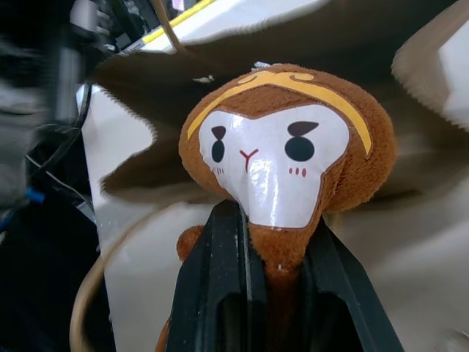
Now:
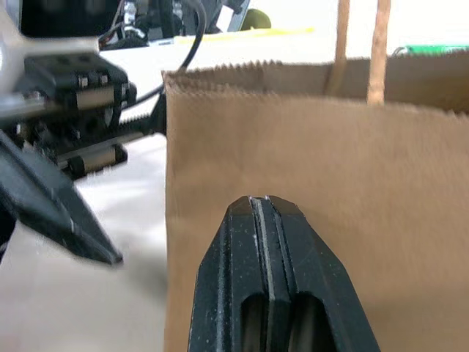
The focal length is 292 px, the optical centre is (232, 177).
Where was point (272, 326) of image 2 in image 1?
on the gripper
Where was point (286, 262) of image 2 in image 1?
on the gripper
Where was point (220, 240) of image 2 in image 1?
on the gripper
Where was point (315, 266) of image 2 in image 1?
on the gripper
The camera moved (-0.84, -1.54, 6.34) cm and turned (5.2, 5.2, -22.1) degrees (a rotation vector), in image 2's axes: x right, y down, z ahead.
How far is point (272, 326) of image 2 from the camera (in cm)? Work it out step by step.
Same point in image 1: it moves with the camera, so can't triangulate
Depth ≈ 5.8 cm
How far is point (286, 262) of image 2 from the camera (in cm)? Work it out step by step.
Same point in image 1: it moves with the camera, so can't triangulate
Depth ≈ 6.2 cm
